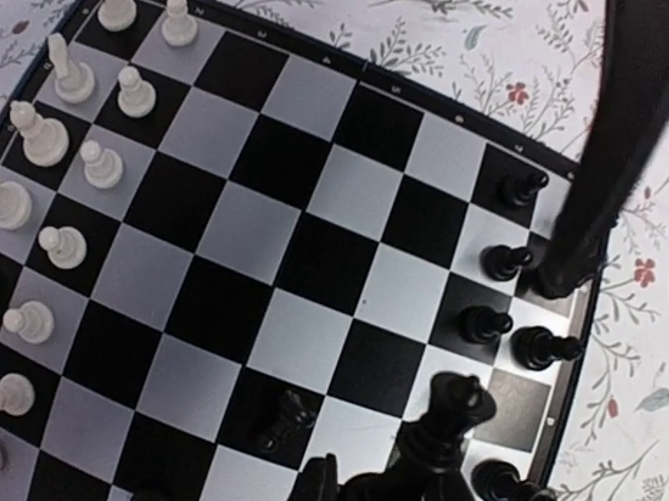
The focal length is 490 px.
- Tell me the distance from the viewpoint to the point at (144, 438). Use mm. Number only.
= 165
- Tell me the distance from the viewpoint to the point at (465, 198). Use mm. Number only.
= 204
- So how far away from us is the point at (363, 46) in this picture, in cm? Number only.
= 22.7
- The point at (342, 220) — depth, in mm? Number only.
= 192
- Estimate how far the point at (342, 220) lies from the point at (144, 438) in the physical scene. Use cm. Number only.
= 11.4
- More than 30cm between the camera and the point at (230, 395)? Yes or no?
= No.
